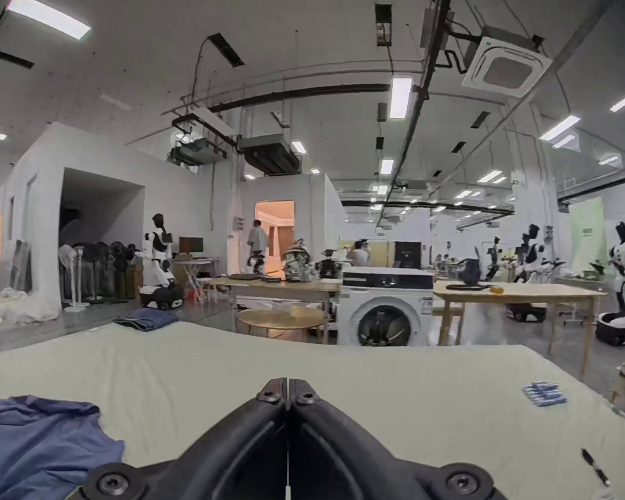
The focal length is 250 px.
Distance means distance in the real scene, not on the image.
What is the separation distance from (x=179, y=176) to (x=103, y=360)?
602.8 centimetres

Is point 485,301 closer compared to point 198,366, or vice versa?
point 198,366

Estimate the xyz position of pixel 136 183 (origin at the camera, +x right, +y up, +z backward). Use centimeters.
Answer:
(-361.2, 148.3, -432.1)

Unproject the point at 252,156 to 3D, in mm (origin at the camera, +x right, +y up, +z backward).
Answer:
(-1405, 2293, -5780)

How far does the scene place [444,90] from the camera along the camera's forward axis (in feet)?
17.204

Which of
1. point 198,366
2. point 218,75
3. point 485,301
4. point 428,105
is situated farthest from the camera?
point 428,105

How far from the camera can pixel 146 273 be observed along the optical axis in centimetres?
452.4

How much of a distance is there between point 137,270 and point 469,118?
9799 millimetres

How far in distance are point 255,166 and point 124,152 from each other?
128.52 inches

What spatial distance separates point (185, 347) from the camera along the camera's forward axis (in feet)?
2.825

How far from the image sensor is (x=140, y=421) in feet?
1.268

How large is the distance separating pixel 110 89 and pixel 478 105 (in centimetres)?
1000.4

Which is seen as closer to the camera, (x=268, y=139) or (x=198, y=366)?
(x=198, y=366)

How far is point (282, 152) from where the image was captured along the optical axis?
5700 millimetres

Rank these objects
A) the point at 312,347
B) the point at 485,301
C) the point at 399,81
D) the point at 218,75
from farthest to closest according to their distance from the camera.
the point at 218,75 → the point at 399,81 → the point at 485,301 → the point at 312,347

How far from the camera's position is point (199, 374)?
26.49 inches

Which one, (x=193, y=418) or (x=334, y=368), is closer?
(x=193, y=418)

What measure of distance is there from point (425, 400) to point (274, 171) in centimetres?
676.8

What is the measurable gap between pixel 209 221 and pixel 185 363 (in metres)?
6.315

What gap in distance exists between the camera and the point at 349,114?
7052 millimetres

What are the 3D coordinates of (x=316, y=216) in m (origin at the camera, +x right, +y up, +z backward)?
(0.120, 0.915, -6.776)

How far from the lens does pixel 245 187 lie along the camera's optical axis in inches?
279.30

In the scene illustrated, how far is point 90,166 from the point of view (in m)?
3.165
